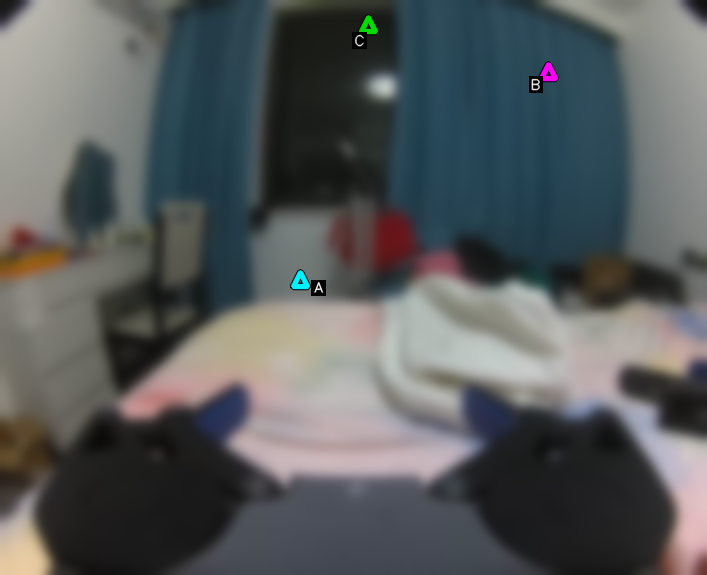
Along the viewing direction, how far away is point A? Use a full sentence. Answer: From the look of it, point A is 6.5 feet from the camera.
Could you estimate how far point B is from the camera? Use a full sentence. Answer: Measured from the camera, point B is 4.7 feet away.
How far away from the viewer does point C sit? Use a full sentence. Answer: The camera sees point C at a depth of 5.1 feet.
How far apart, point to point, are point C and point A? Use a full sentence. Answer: The actual distance between point C and point A is close to 5.7 feet.
